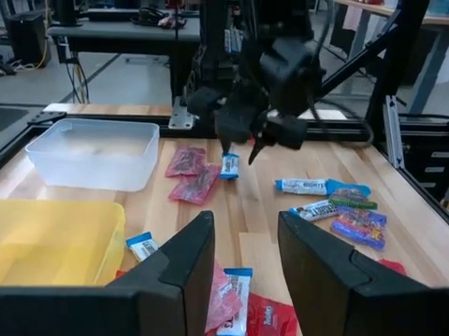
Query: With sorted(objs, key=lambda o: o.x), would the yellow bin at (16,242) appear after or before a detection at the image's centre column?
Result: Before.
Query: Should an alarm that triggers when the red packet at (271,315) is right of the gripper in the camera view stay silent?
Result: No.
